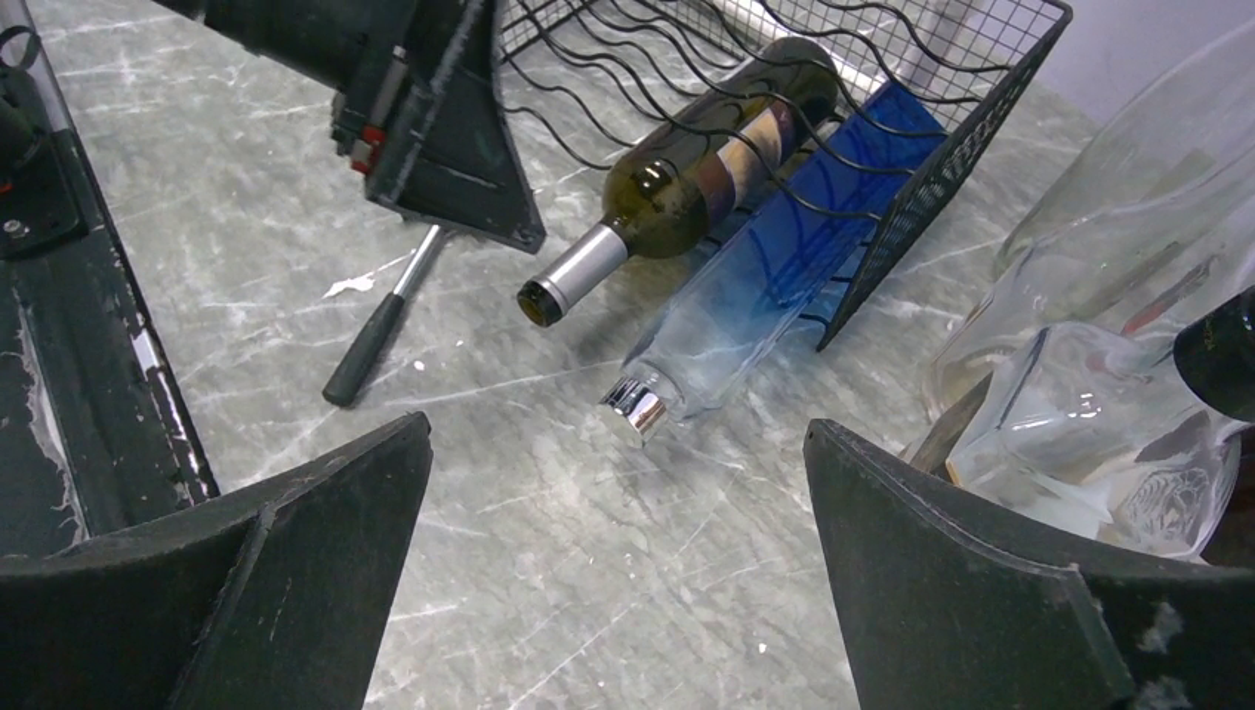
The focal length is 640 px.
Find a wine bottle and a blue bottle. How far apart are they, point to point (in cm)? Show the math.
Wine bottle: at (690, 170), depth: about 39.7 cm
Blue bottle: at (725, 317), depth: about 35.5 cm
Gap in the image plane: about 9.4 cm
Depth gap = 39.7 - 35.5 = 4.2 cm
Distance = sqrt(gap in the image plane^2 + depth gap^2) = sqrt(9.4^2 + 4.2^2) = 10.3 cm
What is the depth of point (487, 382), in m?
0.41
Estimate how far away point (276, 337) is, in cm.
42.2
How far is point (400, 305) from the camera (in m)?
0.43
